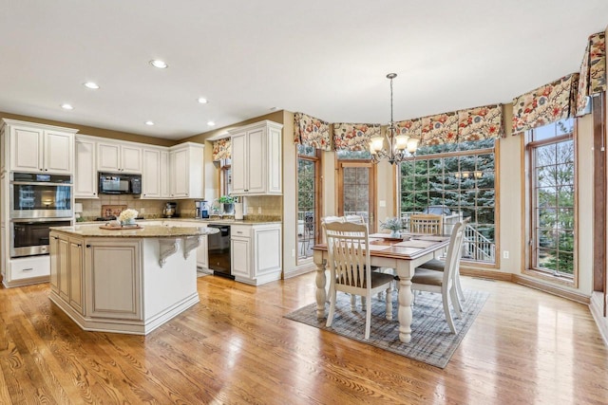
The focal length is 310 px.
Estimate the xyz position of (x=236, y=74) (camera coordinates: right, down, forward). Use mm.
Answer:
(-741, -1399, 3367)

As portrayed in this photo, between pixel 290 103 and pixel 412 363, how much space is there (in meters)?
3.47

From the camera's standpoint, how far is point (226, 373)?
6.84ft

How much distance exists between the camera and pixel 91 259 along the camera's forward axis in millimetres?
2766

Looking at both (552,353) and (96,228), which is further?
(96,228)

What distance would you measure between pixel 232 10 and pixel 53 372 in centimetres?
283

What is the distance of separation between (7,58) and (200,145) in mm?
3140

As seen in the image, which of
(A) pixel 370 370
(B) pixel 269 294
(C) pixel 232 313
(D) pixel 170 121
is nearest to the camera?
(A) pixel 370 370

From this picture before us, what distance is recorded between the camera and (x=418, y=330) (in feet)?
8.96

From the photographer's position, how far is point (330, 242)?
2.84 m

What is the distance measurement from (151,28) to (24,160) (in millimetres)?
3392

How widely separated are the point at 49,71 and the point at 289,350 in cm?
368

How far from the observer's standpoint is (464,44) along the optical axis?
9.02ft

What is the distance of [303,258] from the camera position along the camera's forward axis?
514cm

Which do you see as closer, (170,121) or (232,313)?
(232,313)

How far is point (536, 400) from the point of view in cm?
178

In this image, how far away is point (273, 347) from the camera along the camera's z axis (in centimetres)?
245

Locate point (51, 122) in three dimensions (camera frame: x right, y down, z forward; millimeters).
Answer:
(-4084, -1292, 4996)

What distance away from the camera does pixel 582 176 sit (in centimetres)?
341

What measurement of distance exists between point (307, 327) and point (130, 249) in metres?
1.71

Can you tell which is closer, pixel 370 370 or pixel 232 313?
pixel 370 370

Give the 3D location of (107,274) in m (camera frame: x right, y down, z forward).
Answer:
(-1.74, 0.64, 2.74)

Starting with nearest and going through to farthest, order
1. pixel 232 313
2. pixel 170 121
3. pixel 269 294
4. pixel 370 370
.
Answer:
1. pixel 370 370
2. pixel 232 313
3. pixel 269 294
4. pixel 170 121
